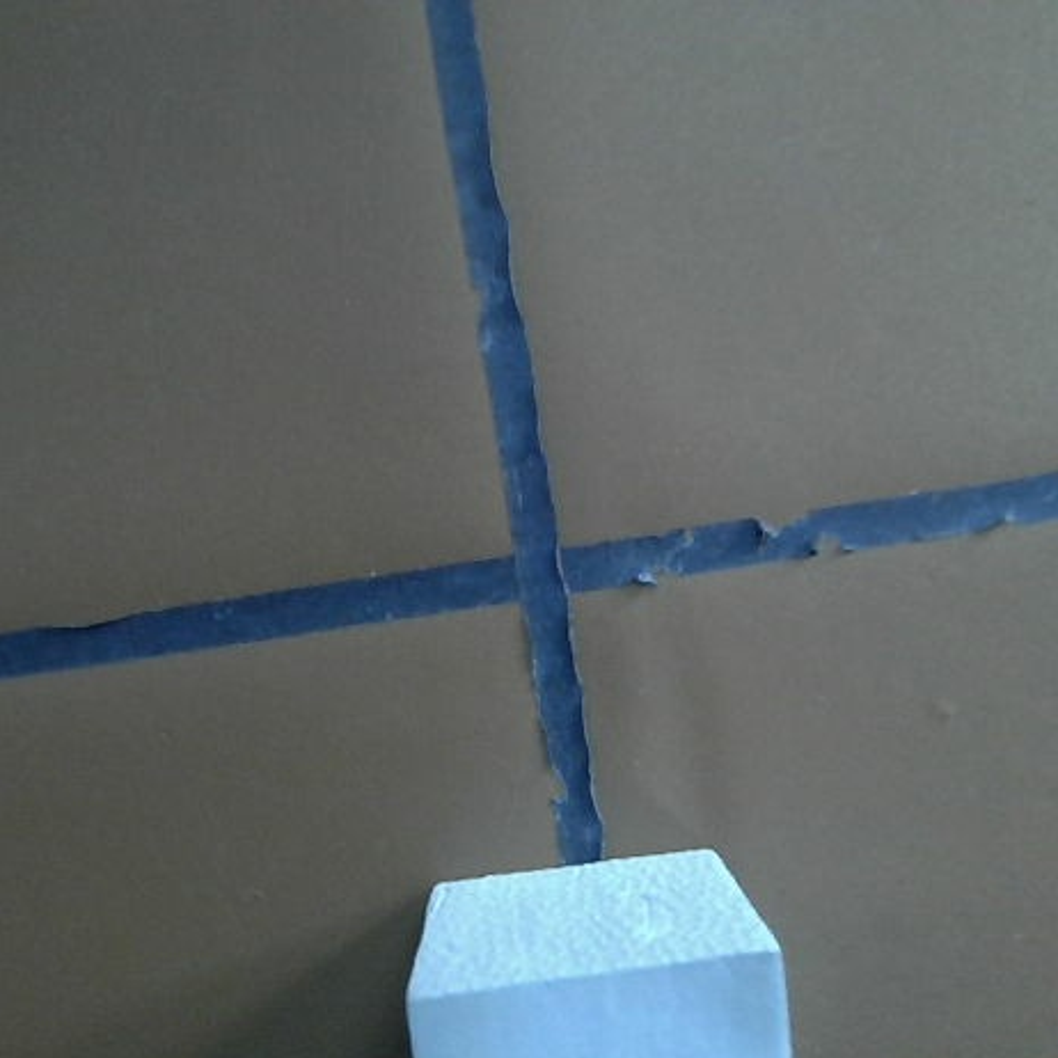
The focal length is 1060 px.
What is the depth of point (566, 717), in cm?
22.3
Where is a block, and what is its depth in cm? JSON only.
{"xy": [619, 978], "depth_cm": 16.2}
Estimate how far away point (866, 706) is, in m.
0.22
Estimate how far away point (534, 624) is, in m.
0.22
